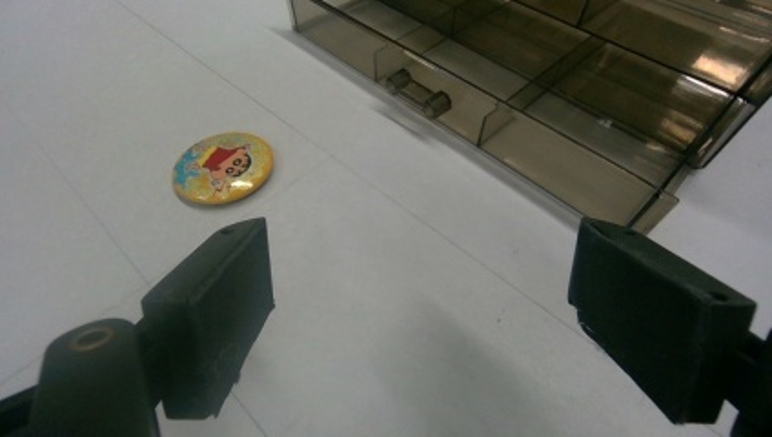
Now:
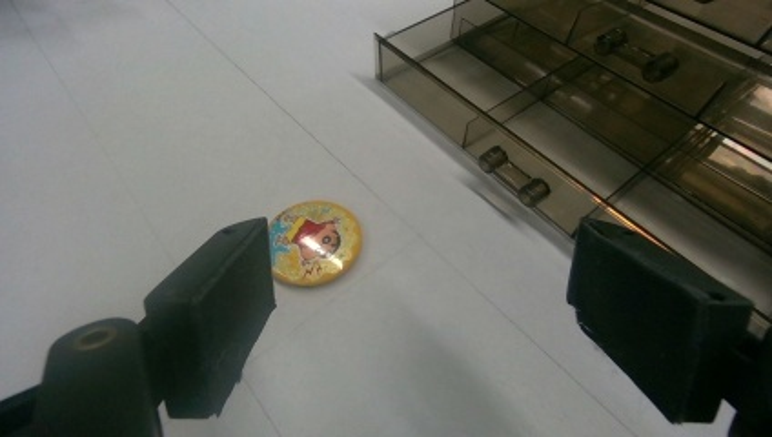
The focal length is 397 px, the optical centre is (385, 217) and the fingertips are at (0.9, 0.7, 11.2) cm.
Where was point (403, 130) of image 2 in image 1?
[319, 71]
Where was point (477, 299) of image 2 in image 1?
[387, 204]
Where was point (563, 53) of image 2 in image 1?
out of view
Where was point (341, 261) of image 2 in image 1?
[251, 178]
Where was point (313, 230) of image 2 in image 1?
[224, 155]
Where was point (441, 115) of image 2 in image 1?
[354, 55]
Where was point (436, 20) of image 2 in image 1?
out of view
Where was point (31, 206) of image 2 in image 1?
out of view
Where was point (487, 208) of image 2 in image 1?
[399, 130]
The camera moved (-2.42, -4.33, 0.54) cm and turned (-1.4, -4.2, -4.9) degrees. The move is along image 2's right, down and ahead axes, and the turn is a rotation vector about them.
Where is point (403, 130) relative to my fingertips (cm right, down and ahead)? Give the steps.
In image 1: (319, 71)
Lens distortion: small
Corrected for the turn = (319, 71) rotated by (1.4, 4.2, 4.9) degrees = (361, 57)
Disparity in y = 57 - 130 = -73 px
Pixels from centre = 57 - 217 = -160 px
Depth = (focal length * move down - pixels from centre * move ahead) / disparity = (397 * (-4.33) - (-160) * 0.54) / (-73) = (-1719.01 - (-86.4)) / (-73) = -1632.61 / (-73) = 22.4 cm
Right of the camera = (x - centre x) * depth / focal length = (403 - 385) * 22.4 / 397 = 1.0 cm
Down from the camera = (y - centre y) * depth / focal length = (130 - 217) * 22.4 / 397 = -4.9 cm
From the fingertips = (right, down, depth) - fingertips = (1.0, -4.9, 22.4) - (0.9, 0.7, 11.2) = (0.1, -5.6, 11.2) cm
Between the fingers? no
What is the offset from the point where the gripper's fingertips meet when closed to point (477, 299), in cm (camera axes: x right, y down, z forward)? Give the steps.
In image 1: (387, 204)
Lens distortion: small
Corrected for the turn = (387, 204) rotated by (1.4, 4.2, 4.9) degrees = (418, 196)
Disparity in y = 196 - 299 = -103 px
Pixels from centre = 196 - 217 = -21 px
Depth = (focal length * move down - pixels from centre * move ahead) / disparity = (397 * (-4.33) - (-21) * 0.54) / (-103) = (-1719.01 - (-11.34)) / (-103) = -1707.67 / (-103) = 16.6 cm
Right of the camera = (x - centre x) * depth / focal length = (477 - 385) * 16.6 / 397 = 3.8 cm
Down from the camera = (y - centre y) * depth / focal length = (299 - 217) * 16.6 / 397 = 3.4 cm
From the fingertips = (right, down, depth) - fingertips = (3.8, 3.4, 16.6) - (0.9, 0.7, 11.2) = (2.9, 2.7, 5.4) cm
Between the fingers? no
